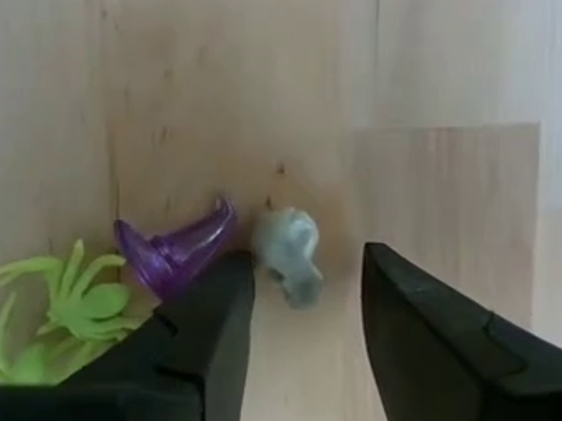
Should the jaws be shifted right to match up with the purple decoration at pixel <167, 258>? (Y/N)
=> N
